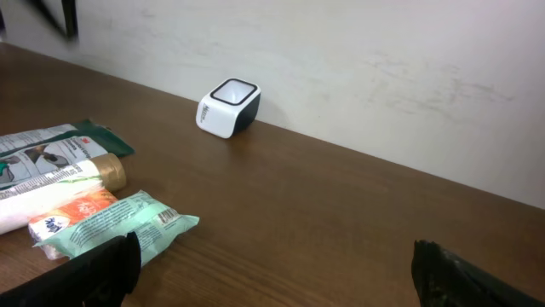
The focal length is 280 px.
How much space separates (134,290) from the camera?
251 millimetres

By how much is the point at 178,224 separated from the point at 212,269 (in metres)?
0.062

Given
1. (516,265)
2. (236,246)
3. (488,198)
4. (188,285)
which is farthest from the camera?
(488,198)

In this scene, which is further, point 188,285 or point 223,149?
point 223,149

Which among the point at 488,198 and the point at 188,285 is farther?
the point at 488,198

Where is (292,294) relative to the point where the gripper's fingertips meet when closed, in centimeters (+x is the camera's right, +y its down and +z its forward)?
(2.3, 10.8, 18.2)

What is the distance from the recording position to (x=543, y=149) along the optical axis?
51.1 centimetres

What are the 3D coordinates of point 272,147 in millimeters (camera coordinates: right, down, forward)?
(4, -9, 553)

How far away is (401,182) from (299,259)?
313 mm

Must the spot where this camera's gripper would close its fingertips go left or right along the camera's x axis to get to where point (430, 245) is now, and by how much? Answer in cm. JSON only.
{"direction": "right", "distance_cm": 5.0}

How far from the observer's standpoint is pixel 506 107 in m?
0.500

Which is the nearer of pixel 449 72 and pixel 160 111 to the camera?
pixel 449 72

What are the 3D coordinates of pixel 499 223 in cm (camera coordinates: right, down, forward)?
(39.9, 12.3, 47.6)

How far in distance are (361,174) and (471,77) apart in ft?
0.863

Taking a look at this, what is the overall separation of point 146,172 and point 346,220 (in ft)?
0.985

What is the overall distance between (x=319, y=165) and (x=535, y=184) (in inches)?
16.88

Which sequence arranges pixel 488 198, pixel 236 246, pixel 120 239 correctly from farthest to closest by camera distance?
1. pixel 488 198
2. pixel 236 246
3. pixel 120 239

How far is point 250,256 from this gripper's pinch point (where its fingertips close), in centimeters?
23.1

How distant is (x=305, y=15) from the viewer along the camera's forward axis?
1.770ft

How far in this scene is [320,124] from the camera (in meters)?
0.622

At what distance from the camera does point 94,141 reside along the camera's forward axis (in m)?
0.430

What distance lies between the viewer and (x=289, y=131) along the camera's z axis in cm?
63.7

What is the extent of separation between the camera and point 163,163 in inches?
17.21

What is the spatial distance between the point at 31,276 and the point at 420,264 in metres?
0.312

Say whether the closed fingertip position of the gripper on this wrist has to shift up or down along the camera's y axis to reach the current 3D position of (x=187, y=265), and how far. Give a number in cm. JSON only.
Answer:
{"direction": "down", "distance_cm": 8.2}

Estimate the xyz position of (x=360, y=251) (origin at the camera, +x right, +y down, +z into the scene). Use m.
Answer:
(0.115, 0.125, 0.349)

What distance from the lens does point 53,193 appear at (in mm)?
285
